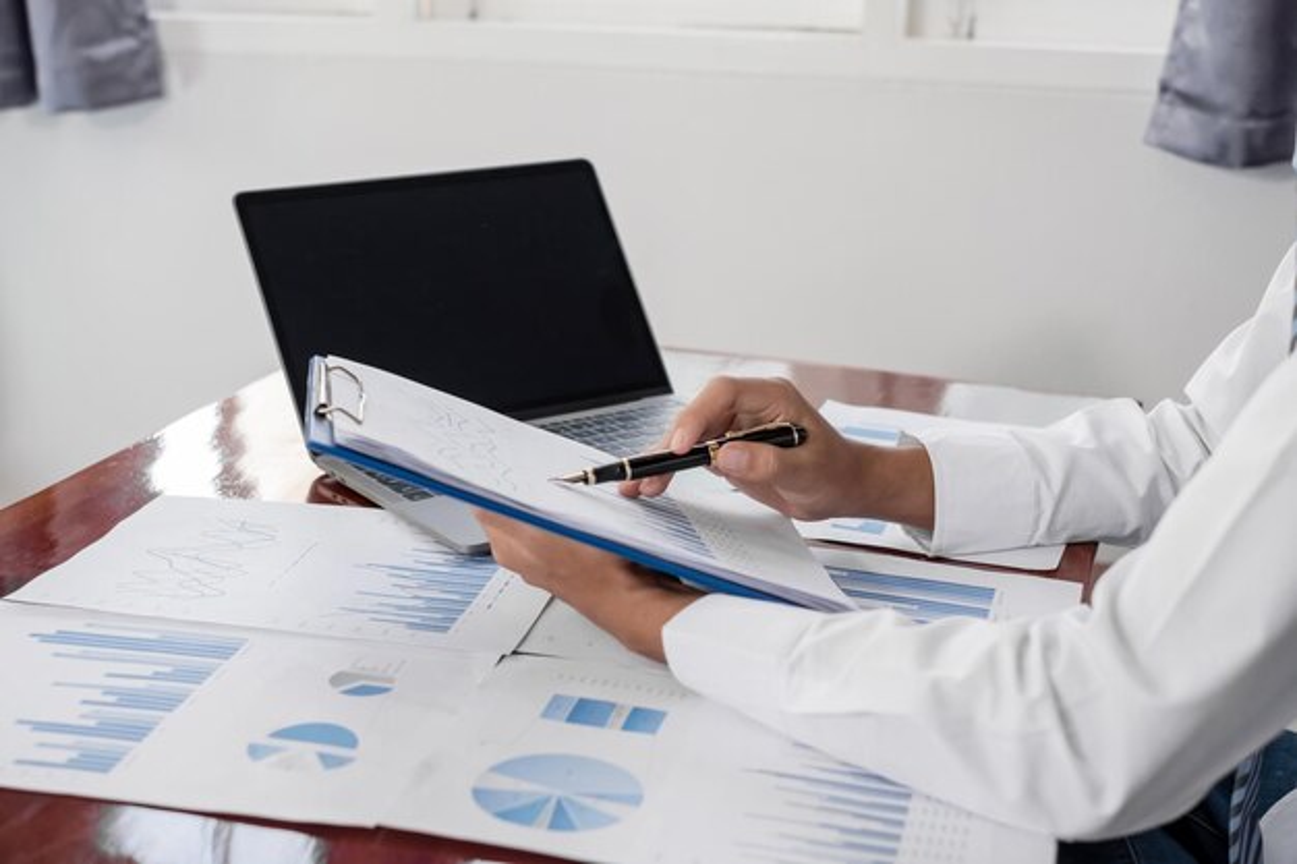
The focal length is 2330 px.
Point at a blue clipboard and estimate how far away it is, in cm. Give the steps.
Pixel: (431, 485)
Opposite edges: (307, 411), (788, 601)
Size in the image = √((788 − 307)² + (601 − 411)²) = 517 px
Physical size ≈ 24.3 cm
Depth = focal length × physical size ÷ size in the image = 2330 × 24.3 ÷ 517 = 109.5 cm
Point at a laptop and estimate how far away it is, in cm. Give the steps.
Pixel: (463, 305)
Opposite edges: (243, 231), (666, 376)
Size in the image = √((666 − 243)² + (376 − 231)²) = 447 px
Physical size ≈ 28.5 cm
Depth = focal length × physical size ÷ size in the image = 2330 × 28.5 ÷ 447 = 148.6 cm
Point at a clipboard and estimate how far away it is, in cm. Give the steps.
Pixel: (355, 411)
Opposite edges: (305, 407), (844, 610)
Size in the image = √((844 − 305)² + (610 − 407)²) = 576 px
Physical size ≈ 27.7 cm
Depth = focal length × physical size ÷ size in the image = 2330 × 27.7 ÷ 576 = 112.1 cm
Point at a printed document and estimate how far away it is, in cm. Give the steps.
Pixel: (295, 577)
Opposite edges: (9, 597), (548, 597)
Size in the image = 548 − 9 = 539 px
Physical size ≈ 28.3 cm
Depth = focal length × physical size ÷ size in the image = 2330 × 28.3 ÷ 539 = 122.3 cm
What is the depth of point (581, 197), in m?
1.56
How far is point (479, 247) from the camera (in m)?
1.51
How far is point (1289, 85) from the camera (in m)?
1.89
